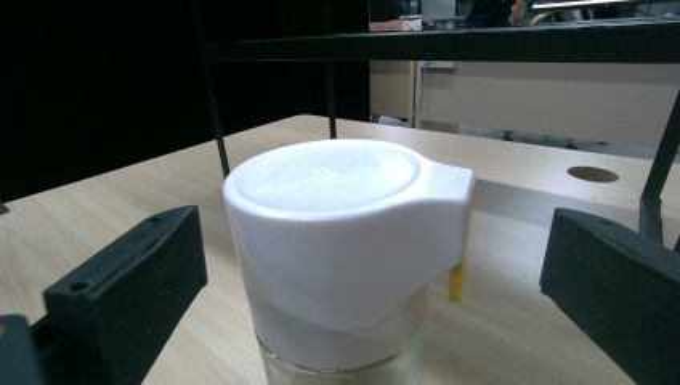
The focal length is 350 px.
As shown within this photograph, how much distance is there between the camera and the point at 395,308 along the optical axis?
0.093m

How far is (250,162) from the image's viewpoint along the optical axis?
4.30 inches

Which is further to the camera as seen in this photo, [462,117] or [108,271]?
[462,117]

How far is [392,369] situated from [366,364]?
0.037 ft

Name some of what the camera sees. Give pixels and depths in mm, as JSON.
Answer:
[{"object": "white flip lid", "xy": [348, 247], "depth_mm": 80}]

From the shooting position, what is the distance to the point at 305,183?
0.093 m

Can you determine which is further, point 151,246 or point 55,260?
point 55,260

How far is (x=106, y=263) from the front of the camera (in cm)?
6.4

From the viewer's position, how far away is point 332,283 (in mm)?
84

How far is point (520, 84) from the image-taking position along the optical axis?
59.29 inches

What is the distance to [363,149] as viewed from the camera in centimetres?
11.3

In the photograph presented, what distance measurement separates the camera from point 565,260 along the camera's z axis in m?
0.081

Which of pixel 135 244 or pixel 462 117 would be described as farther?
pixel 462 117

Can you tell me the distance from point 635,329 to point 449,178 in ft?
0.156

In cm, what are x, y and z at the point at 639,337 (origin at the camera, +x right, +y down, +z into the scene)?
(5.7, 2.7, 6.5)

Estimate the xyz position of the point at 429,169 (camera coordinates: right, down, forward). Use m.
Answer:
(0.025, -0.007, 0.097)

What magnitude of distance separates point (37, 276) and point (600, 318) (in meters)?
0.435

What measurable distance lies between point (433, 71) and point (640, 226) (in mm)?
1542
